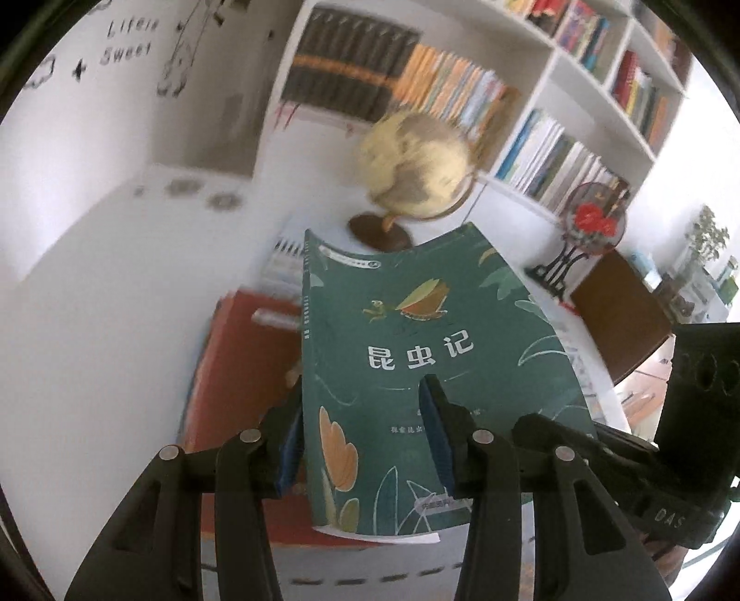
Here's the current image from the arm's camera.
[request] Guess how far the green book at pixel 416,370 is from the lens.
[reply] roughly 15.4 centimeters
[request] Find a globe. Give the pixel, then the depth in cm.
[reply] 411,170, 38.1 centimeters
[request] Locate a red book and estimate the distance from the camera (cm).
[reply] 241,370, 20.6 centimeters
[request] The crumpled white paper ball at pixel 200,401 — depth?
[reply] not in frame
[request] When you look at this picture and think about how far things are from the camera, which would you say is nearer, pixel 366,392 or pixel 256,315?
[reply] pixel 366,392
